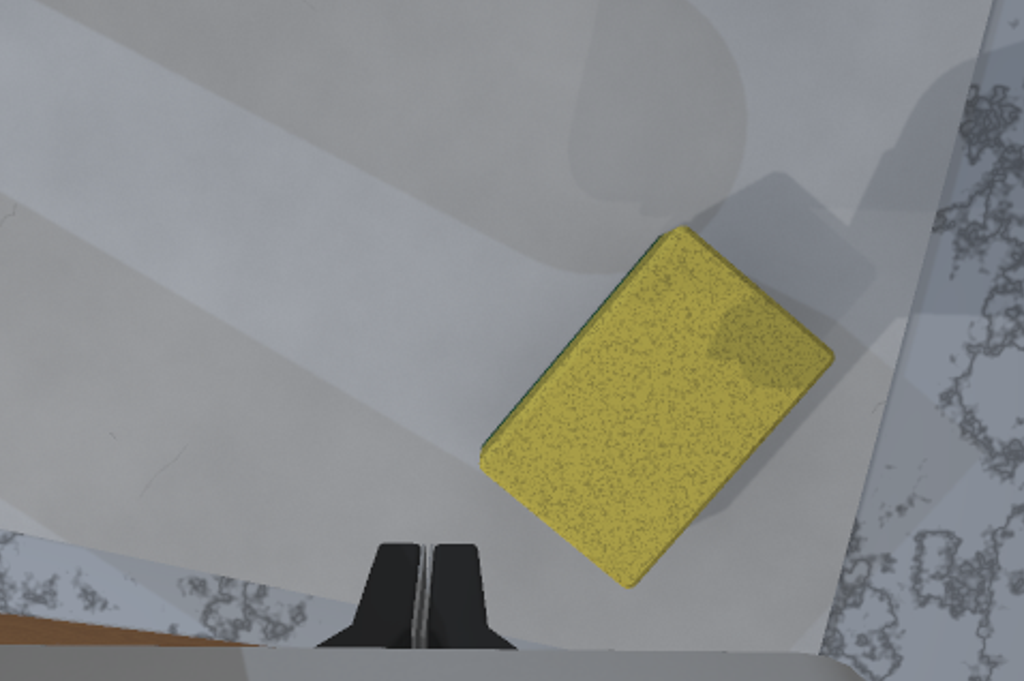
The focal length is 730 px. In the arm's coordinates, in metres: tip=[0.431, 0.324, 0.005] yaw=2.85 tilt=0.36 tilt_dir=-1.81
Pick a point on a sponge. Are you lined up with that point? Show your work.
Sponge: at (654, 405)
Going straight down, the gripper lands at: (452, 475)
Error right in the image ≈ 0.058 m
Error up in the image ≈ 0.027 m
Image right, in the arm's axes = (cos(yaw), sin(yaw)) = (cos(2.85), sin(2.85)) = (-0.958, 0.287)
Image up, in the arm's axes = (-sin(yaw), cos(yaw)) = (-0.287, -0.958)
Move = error right × image right + error up × image up = 0.058 × (-0.958, 0.287) + 0.027 × (-0.287, -0.958) = (-0.063, -0.009) m
Goal = tip + move = (0.431, 0.324) + (-0.063, -0.009) = (0.368, 0.315) m
Length of the move = √((-0.063)² + (-0.009)²) = 0.064 m
Lined up (within 0.02 m)? 0.064 ≥ 0.02, so no
